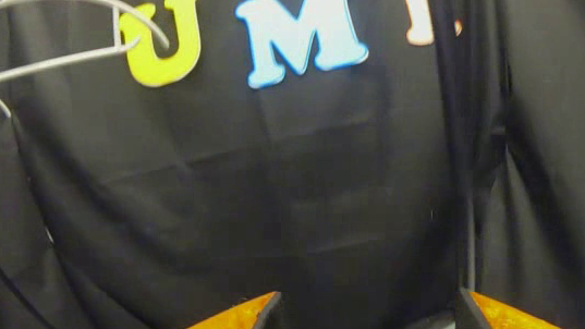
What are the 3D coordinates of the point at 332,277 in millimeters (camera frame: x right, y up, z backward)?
(108, -382, -989)

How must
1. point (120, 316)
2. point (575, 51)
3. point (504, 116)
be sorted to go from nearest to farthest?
point (575, 51)
point (504, 116)
point (120, 316)

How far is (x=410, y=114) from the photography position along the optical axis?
900 mm

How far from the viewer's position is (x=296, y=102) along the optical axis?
3.060 feet

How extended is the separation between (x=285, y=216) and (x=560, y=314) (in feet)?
2.794

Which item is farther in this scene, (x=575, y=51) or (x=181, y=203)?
(x=181, y=203)

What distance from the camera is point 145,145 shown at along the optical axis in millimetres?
1009

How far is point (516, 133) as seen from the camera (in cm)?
80.2

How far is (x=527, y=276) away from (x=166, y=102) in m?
1.205

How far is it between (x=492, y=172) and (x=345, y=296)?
0.633 m

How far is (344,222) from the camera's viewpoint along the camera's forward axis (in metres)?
0.957

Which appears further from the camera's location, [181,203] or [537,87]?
[181,203]

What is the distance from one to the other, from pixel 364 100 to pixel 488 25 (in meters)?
0.455

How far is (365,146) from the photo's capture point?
0.922 m

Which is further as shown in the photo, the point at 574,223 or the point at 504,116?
the point at 504,116

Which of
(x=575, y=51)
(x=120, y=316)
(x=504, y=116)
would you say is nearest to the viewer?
(x=575, y=51)

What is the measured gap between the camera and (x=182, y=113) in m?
0.981

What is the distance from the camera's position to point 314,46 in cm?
91.0

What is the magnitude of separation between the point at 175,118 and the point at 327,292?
740 mm

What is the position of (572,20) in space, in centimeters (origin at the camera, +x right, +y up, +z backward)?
(62.8, 38.8, -54.7)

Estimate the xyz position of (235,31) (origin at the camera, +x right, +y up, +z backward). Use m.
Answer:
(-0.179, 0.427, -0.931)

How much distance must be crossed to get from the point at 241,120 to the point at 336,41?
357mm

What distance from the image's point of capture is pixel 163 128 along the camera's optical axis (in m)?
0.995
